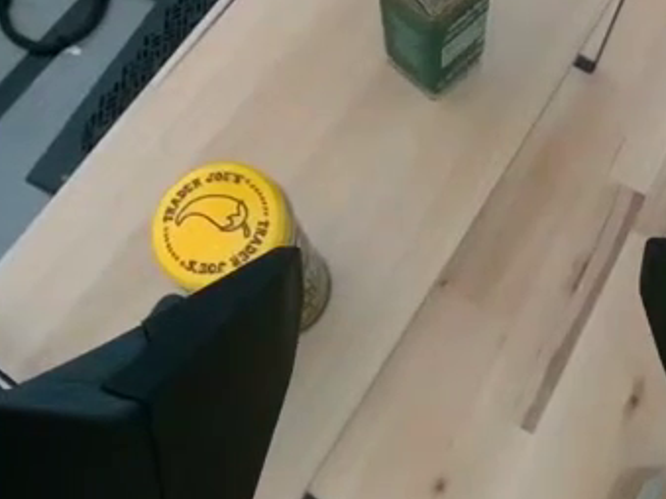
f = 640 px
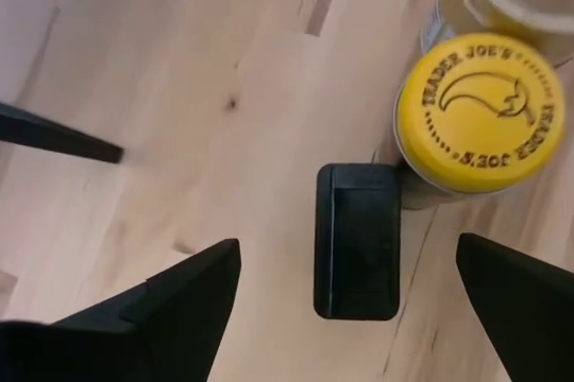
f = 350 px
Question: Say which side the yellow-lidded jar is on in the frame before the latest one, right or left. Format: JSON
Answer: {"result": "left"}

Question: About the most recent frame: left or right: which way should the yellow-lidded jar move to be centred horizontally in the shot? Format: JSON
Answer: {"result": "left"}

